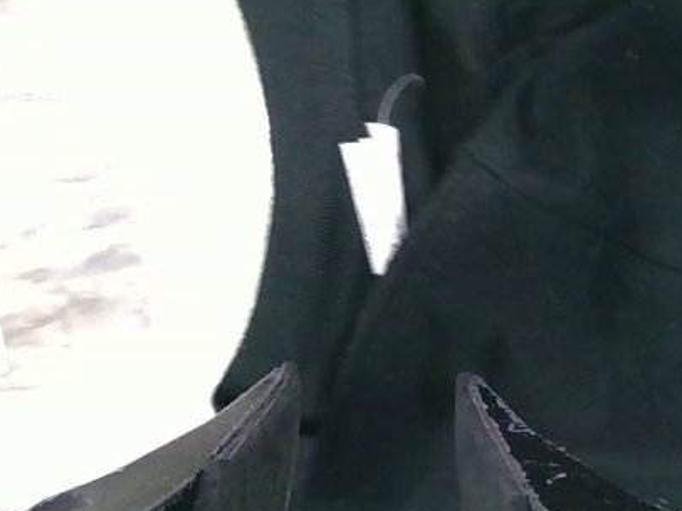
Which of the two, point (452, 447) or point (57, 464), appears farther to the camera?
point (57, 464)

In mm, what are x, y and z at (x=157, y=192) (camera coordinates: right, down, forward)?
(-45, -15, 169)

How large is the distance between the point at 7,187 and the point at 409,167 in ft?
0.337

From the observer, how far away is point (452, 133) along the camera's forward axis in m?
0.143

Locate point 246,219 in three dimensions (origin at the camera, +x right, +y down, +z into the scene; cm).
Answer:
(-2.3, -0.9, 16.7)

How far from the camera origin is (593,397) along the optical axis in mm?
152

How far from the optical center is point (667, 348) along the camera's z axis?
14.6 cm

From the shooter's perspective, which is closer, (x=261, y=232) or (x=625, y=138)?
(x=625, y=138)

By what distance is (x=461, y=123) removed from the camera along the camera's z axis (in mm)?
142

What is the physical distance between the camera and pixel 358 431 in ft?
0.524

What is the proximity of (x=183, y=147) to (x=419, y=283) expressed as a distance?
0.217 feet

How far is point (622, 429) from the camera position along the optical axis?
0.153 meters

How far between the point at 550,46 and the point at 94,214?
0.379ft

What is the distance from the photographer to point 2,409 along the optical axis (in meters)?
0.189

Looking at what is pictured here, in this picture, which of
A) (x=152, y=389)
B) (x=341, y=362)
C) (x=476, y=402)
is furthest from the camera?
(x=152, y=389)

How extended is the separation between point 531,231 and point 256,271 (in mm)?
69

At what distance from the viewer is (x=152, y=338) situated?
17.7 centimetres

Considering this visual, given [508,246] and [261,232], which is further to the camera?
[261,232]

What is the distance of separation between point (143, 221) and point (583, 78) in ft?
0.358

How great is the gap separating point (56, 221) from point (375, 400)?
0.093m

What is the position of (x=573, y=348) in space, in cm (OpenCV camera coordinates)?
(5.5, 2.2, 15.0)

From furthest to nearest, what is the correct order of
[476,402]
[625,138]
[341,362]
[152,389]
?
[152,389] > [341,362] > [625,138] > [476,402]

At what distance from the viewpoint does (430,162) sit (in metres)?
0.145
